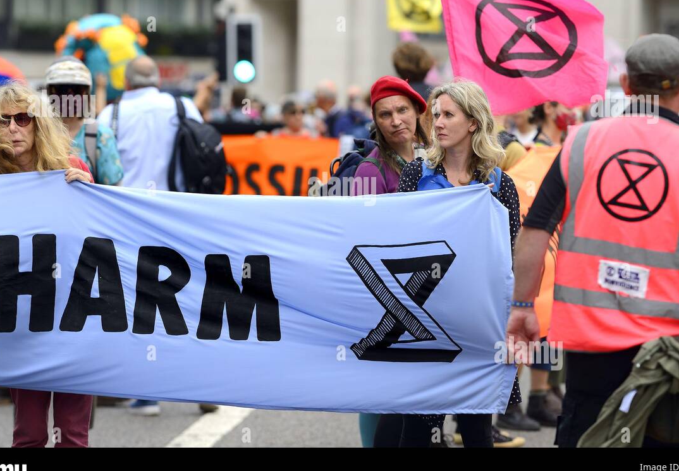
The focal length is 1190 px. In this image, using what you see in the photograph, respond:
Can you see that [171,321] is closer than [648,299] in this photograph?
No

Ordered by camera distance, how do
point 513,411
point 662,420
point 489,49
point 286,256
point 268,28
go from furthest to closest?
point 268,28 > point 513,411 > point 489,49 > point 286,256 > point 662,420

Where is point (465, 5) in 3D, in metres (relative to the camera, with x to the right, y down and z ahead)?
(0.69, -1.26, 6.50)

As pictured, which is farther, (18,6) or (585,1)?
(18,6)

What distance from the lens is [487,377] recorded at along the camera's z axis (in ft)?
16.9

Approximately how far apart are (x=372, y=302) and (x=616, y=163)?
4.89ft

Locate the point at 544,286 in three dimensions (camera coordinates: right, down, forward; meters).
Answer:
(1.18, 0.30, 6.87)

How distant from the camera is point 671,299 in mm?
4032

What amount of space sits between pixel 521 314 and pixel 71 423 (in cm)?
208

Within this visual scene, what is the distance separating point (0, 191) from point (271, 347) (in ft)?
4.68

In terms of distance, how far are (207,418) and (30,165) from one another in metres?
3.03

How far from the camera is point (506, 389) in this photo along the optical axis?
5129mm

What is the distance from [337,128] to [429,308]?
11.3 metres

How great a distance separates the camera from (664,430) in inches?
158

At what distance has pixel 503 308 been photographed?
5.08 metres

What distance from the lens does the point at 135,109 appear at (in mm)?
7964

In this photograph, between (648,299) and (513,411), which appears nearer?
(648,299)

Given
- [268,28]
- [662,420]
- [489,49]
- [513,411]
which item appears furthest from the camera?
[268,28]

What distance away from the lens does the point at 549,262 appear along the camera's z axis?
696 centimetres

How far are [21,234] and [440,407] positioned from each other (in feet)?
6.66

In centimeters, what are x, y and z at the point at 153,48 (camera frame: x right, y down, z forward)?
(-841, -848, 5368)

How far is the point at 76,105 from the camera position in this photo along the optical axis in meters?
6.63

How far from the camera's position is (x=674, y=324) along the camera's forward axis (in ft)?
13.2
